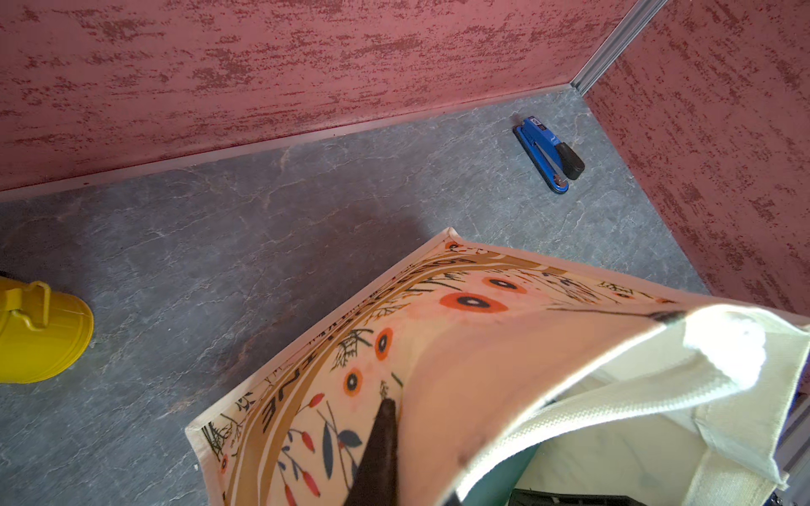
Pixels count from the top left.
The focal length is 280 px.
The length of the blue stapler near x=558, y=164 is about 0.142 metres.
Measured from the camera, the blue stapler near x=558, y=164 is 0.533 metres away.
